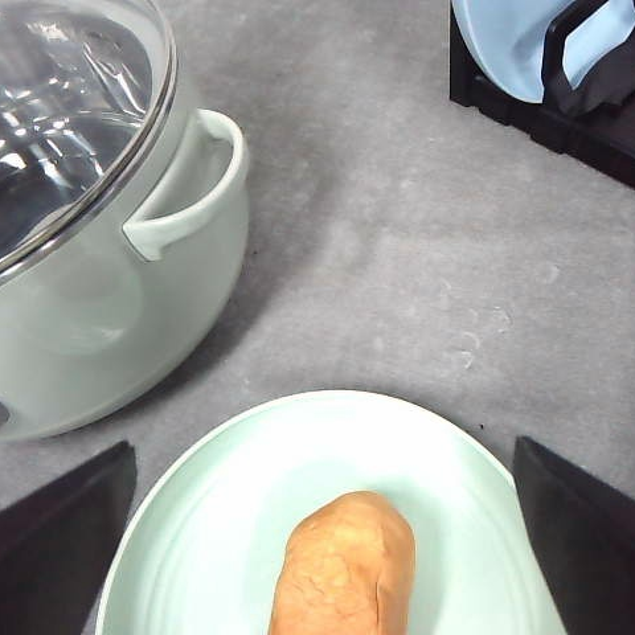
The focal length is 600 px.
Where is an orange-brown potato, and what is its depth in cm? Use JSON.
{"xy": [341, 568], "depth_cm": 22.6}
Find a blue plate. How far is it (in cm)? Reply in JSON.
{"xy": [512, 48], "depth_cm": 36.9}
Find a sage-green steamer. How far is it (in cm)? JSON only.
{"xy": [89, 293], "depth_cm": 25.3}
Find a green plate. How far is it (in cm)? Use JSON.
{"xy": [216, 509], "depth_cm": 29.8}
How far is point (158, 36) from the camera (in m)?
0.296
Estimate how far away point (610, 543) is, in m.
0.090
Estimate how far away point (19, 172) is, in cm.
39.3
